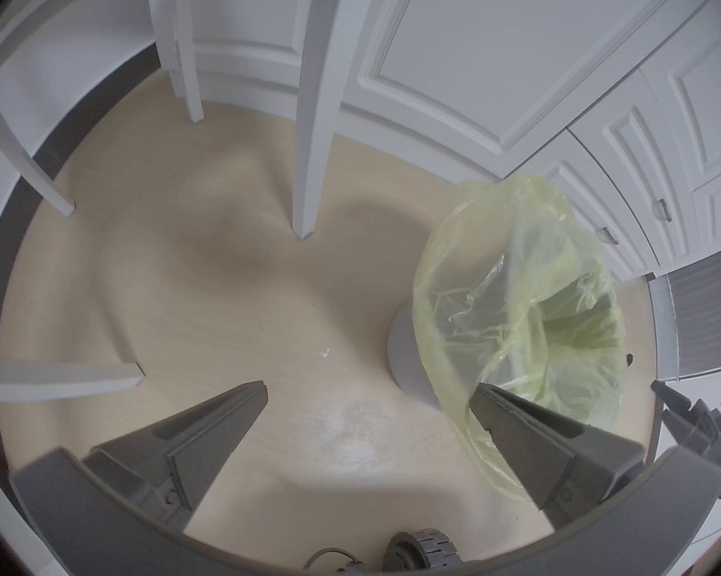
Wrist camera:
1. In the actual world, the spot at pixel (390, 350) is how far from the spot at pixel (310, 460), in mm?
About 197 millimeters.
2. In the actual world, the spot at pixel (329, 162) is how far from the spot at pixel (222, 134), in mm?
About 228 millimeters.
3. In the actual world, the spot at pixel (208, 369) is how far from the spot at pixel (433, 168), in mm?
About 561 millimeters.
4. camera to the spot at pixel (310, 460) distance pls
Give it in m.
Maybe 0.264 meters.
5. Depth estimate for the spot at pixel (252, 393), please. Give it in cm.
It's 8.4 centimeters away.
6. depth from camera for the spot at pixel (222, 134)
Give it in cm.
Depth: 34.6 centimeters.
